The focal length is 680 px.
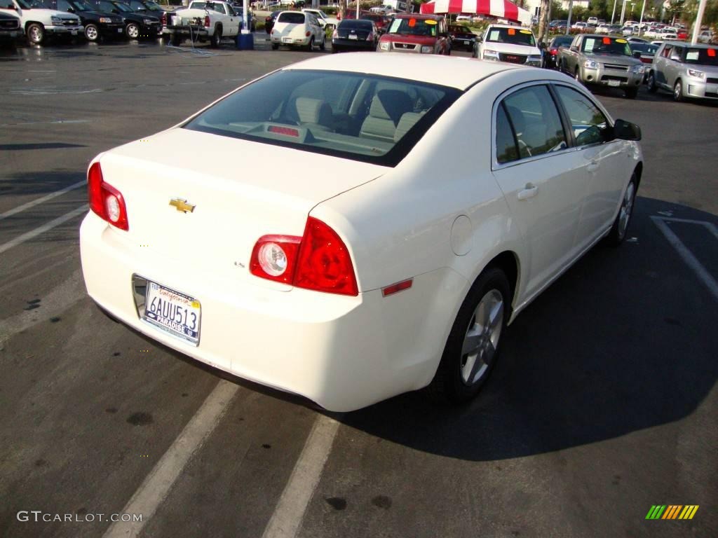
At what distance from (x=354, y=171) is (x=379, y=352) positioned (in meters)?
0.82

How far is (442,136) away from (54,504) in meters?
2.34

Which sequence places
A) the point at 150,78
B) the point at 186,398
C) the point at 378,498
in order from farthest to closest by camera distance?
the point at 150,78
the point at 186,398
the point at 378,498

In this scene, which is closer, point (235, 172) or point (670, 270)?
point (235, 172)

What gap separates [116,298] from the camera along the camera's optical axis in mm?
3195

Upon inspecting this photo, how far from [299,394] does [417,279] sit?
2.24 feet

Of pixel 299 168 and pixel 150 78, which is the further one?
pixel 150 78

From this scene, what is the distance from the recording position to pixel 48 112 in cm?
1141

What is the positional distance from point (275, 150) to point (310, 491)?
1.58m

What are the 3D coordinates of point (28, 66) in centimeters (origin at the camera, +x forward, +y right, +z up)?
(1875, -917, 563)

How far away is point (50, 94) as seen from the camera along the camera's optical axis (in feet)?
44.1

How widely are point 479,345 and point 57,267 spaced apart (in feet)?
10.7

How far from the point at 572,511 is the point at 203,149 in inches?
92.6

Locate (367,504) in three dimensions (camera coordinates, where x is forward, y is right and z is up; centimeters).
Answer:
(286, 4, -99)

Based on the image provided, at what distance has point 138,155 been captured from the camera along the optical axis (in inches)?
127

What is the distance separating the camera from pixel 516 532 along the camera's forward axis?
2.75m

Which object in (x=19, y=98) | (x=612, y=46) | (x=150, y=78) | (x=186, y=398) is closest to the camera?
(x=186, y=398)

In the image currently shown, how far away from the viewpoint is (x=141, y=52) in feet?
83.2

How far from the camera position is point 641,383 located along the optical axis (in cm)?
395

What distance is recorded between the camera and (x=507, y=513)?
9.34 ft

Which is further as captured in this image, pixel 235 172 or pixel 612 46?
pixel 612 46

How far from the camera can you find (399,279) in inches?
109

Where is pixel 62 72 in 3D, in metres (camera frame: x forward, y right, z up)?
(17.45, -7.65, 5.08)
